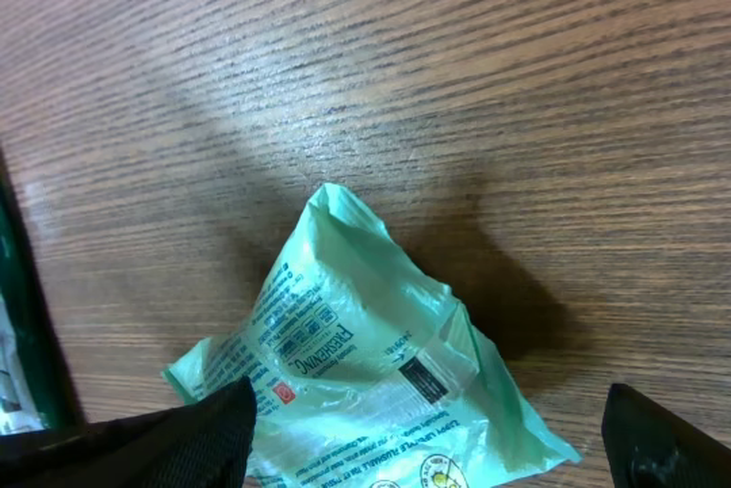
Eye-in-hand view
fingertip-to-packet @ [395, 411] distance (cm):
0.9
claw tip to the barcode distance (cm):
0.8
